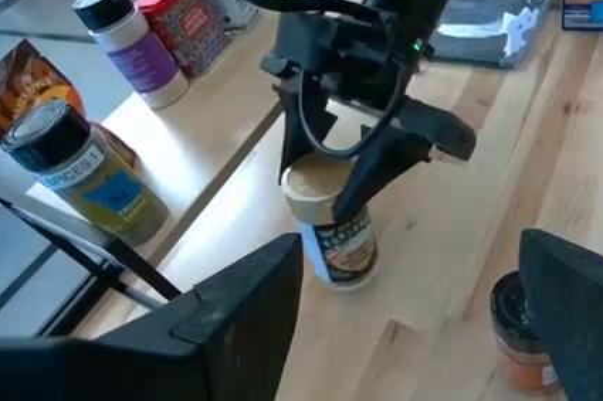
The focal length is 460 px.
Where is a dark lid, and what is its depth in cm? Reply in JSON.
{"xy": [512, 325], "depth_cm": 26.3}
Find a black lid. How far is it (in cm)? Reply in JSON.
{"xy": [46, 138], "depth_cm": 25.8}
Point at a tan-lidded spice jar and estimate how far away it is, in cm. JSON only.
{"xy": [339, 244], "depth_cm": 35.4}
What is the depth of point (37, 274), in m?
1.79
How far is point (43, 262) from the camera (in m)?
1.82
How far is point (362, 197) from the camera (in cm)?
32.4
